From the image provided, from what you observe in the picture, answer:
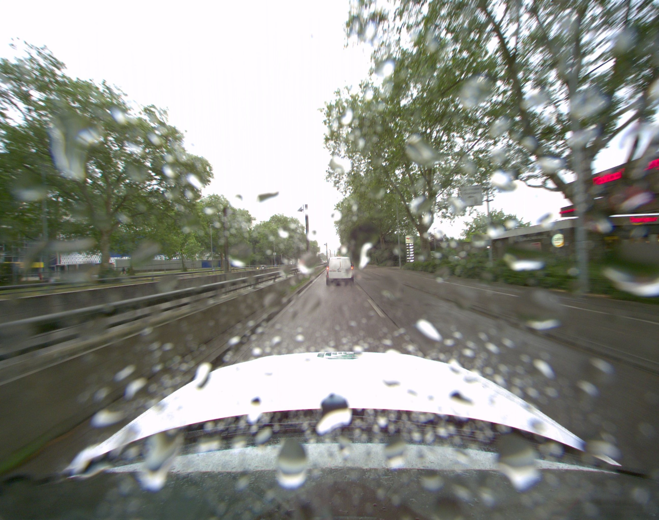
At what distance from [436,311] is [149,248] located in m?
53.2

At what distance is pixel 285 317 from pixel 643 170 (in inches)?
630

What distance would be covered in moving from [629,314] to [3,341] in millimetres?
16695

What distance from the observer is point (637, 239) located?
26818 millimetres

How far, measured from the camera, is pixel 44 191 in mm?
22348

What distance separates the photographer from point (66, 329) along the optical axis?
916 centimetres

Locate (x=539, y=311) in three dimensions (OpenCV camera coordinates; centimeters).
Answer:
(516, 132, 618)

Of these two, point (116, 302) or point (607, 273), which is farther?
point (116, 302)

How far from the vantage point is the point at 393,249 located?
42497 millimetres

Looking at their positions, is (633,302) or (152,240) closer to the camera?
(633,302)

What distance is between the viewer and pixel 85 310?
9873 millimetres

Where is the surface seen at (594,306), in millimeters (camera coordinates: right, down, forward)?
(6623, 1212, 6275)

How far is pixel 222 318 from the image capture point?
495 centimetres

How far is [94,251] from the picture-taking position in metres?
35.1

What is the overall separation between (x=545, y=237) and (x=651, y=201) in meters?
7.63

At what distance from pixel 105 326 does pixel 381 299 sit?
39.0ft

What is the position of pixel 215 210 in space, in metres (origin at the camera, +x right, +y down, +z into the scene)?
(-30.66, -12.30, 63.93)

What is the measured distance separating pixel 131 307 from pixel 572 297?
17882 millimetres

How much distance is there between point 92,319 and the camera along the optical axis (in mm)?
10159

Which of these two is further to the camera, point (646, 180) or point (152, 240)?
point (152, 240)

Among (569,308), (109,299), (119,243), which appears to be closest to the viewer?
(569,308)

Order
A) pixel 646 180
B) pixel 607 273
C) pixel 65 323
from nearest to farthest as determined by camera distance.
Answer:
pixel 607 273, pixel 65 323, pixel 646 180

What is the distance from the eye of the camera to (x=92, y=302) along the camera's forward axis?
10.2 m
